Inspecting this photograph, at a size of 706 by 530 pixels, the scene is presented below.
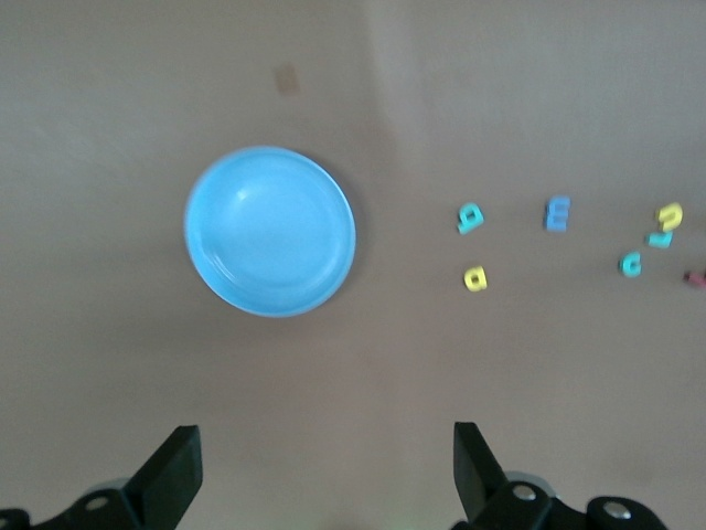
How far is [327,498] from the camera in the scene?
2.049 ft

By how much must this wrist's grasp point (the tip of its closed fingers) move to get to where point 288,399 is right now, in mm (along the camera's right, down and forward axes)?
(-82, 114, 417)

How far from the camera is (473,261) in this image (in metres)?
0.53

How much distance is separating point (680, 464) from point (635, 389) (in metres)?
0.14

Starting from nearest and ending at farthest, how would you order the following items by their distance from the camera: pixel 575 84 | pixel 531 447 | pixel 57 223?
1. pixel 575 84
2. pixel 57 223
3. pixel 531 447

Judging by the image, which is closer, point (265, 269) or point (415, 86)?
point (415, 86)

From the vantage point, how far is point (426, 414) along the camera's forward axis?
58.3cm

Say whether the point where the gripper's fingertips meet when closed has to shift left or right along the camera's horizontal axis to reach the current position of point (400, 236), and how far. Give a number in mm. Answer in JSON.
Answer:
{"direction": "right", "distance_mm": 64}

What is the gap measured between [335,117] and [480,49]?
17.3cm

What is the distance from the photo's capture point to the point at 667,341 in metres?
0.55

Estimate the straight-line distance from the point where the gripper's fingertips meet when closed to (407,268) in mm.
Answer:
378

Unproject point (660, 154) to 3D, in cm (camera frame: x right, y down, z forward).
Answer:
(34.8, -13.3, 48.6)

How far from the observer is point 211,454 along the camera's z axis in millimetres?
608

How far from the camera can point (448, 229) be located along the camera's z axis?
515 millimetres

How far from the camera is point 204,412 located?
59.0cm

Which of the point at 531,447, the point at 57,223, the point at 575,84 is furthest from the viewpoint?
the point at 531,447

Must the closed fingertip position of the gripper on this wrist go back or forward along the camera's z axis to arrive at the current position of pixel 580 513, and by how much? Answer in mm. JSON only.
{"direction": "back", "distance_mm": 62}

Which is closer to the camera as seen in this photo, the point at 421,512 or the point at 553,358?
the point at 553,358

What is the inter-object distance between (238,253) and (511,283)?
33.9 cm

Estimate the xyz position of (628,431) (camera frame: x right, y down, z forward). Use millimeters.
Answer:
(373, 222, 582)

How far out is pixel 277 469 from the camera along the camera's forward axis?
0.61m

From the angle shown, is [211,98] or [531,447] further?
[531,447]

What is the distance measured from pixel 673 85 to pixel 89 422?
849mm

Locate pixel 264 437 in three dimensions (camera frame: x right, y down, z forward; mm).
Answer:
(-130, 236, 599)

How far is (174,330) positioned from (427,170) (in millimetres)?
381

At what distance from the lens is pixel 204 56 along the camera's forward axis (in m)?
0.47

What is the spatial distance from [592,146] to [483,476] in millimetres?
482
